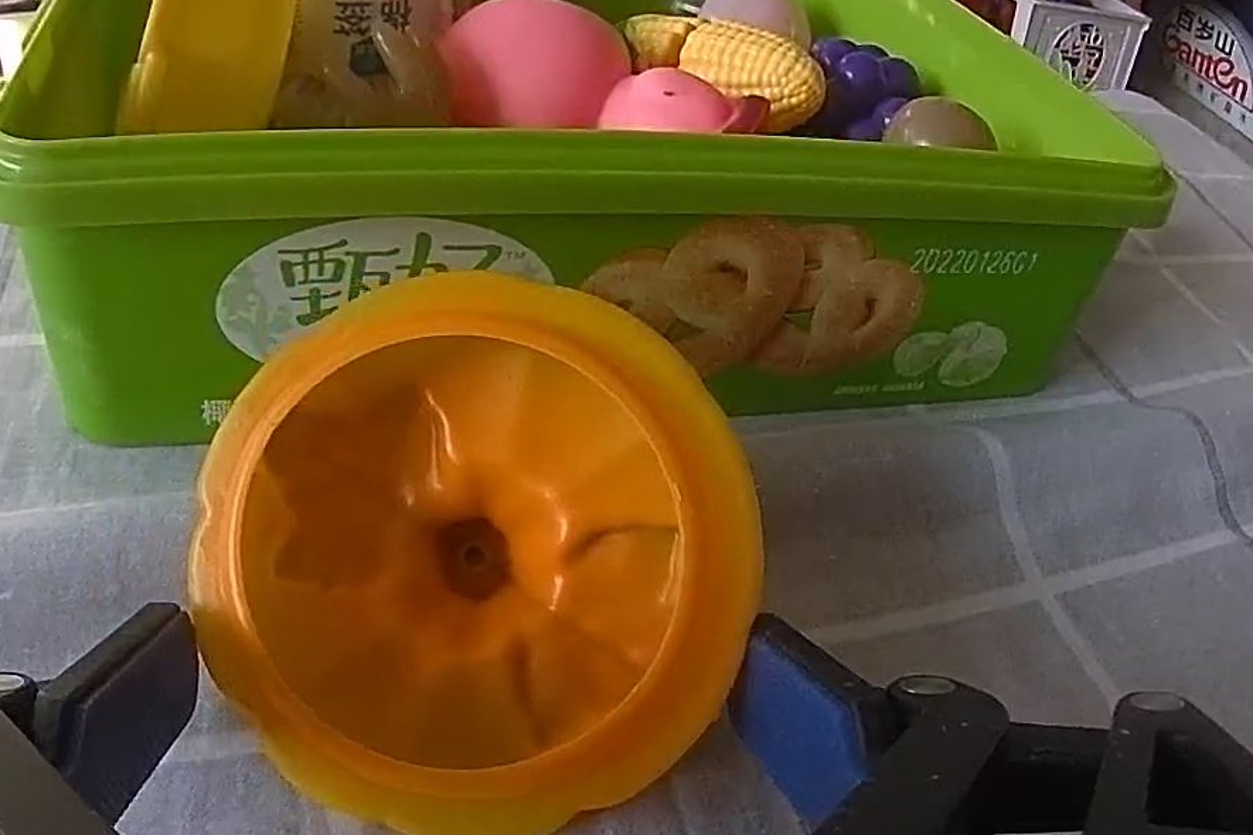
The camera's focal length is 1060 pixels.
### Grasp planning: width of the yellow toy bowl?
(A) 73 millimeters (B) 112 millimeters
(A) 73 millimeters

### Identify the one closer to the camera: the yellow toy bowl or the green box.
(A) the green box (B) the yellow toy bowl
(B) the yellow toy bowl

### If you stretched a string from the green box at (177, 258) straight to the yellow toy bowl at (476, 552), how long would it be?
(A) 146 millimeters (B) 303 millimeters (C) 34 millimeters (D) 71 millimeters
(D) 71 millimeters

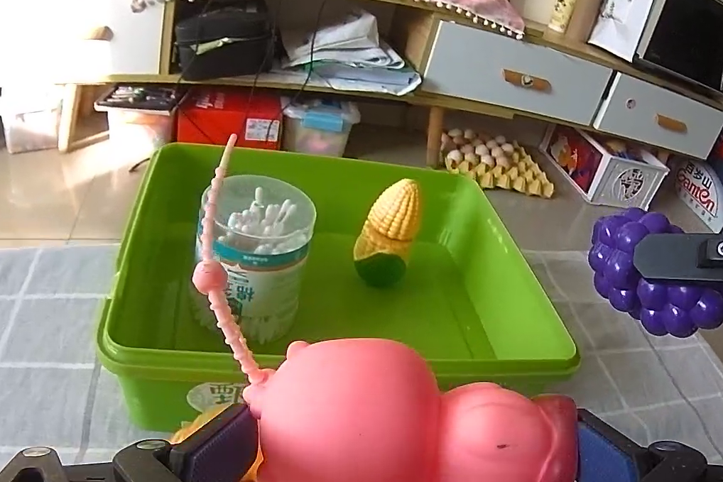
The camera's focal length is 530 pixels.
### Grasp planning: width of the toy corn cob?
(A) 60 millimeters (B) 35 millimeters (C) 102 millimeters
(B) 35 millimeters

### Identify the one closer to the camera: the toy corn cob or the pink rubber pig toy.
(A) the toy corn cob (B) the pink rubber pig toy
(B) the pink rubber pig toy

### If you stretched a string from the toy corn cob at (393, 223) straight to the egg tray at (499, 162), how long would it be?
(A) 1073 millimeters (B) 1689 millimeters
(A) 1073 millimeters

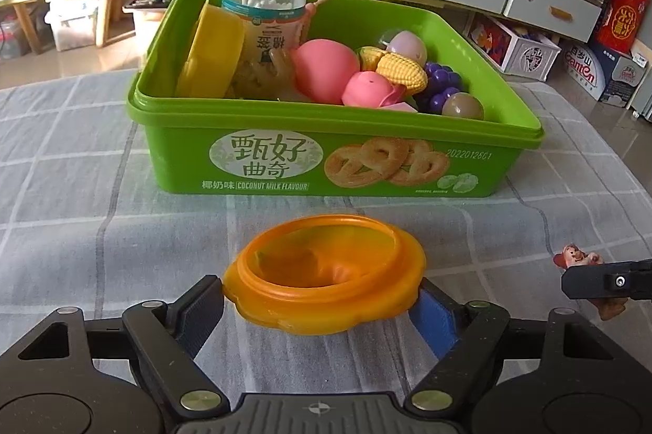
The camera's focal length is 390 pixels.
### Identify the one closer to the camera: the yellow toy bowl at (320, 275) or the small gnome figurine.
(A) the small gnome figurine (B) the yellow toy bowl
(B) the yellow toy bowl

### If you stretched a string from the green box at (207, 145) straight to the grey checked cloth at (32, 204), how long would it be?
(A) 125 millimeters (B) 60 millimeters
(A) 125 millimeters

